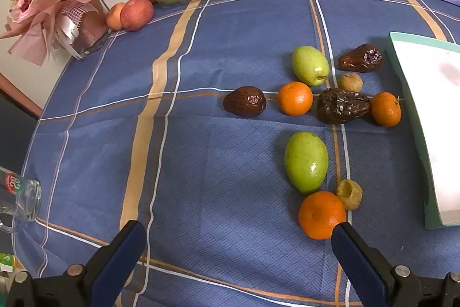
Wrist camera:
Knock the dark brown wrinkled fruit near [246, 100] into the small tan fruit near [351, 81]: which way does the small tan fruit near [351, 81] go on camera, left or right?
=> right
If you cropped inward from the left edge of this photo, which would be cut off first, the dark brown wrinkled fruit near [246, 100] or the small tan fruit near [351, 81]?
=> the dark brown wrinkled fruit
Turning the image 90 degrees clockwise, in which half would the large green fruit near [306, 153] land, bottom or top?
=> bottom
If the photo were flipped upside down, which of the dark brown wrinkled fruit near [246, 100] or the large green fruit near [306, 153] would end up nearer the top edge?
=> the large green fruit
